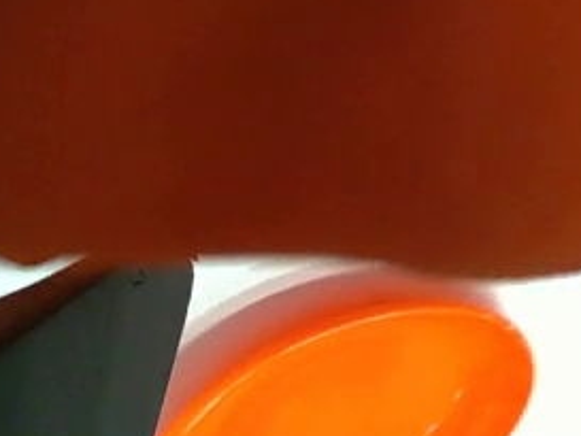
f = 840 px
nearest to cam (pixel (x=507, y=407)|pixel (x=11, y=351)): Pixel (x=11, y=351)
pixel (x=37, y=392) camera range: 10.2 cm
pixel (x=145, y=426) depth from viewpoint: 13.6 cm
true distance pixel (x=145, y=426) to pixel (x=430, y=351): 17.4 cm
Euclidean distance pixel (x=37, y=324) to pixel (x=507, y=407): 25.7 cm
Euclidean pixel (x=352, y=269)–pixel (x=37, y=392): 17.1 cm
nearer item, pixel (x=430, y=351) vs pixel (x=37, y=324): Pixel (x=37, y=324)
